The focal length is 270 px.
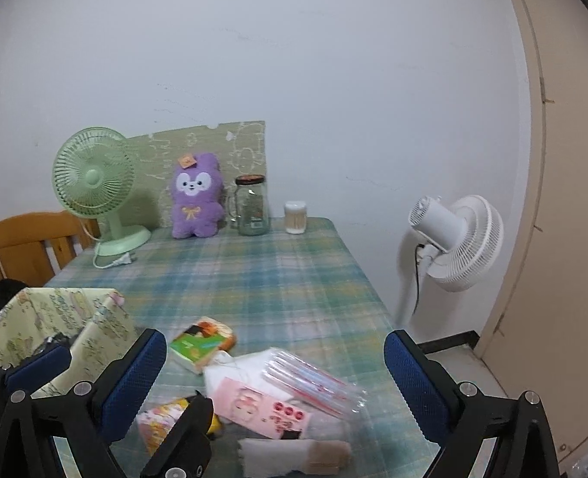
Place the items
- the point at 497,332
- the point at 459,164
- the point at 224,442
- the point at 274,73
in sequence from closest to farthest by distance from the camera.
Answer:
the point at 224,442
the point at 274,73
the point at 459,164
the point at 497,332

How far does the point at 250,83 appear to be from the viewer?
1.989ft

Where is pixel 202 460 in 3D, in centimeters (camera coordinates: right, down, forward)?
(-3.2, 8.0, 6.7)

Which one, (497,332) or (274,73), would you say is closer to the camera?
(274,73)

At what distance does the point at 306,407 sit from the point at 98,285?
46.2 cm

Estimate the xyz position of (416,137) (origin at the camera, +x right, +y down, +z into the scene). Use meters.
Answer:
(0.376, -0.311, 0.707)

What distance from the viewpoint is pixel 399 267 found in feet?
2.852

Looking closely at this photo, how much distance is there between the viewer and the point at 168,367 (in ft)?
0.869

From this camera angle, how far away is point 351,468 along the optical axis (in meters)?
0.161

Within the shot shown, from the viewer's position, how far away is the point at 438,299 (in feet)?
3.206

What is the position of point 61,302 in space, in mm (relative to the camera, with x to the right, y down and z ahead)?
(-300, 78, 239)

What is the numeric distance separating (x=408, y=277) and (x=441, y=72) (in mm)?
718

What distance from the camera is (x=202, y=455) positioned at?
7.0 centimetres

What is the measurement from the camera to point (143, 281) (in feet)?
1.452

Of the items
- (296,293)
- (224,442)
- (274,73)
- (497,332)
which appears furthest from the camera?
(497,332)

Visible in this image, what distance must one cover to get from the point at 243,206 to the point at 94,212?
361 millimetres

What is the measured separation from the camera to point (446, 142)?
719 millimetres

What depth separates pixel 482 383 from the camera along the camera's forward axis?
2.902 feet

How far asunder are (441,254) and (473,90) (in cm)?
59.3

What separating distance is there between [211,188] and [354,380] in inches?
21.22

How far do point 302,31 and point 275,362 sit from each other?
75.8 cm

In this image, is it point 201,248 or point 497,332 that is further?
point 497,332

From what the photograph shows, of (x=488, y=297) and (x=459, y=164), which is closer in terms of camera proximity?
(x=459, y=164)
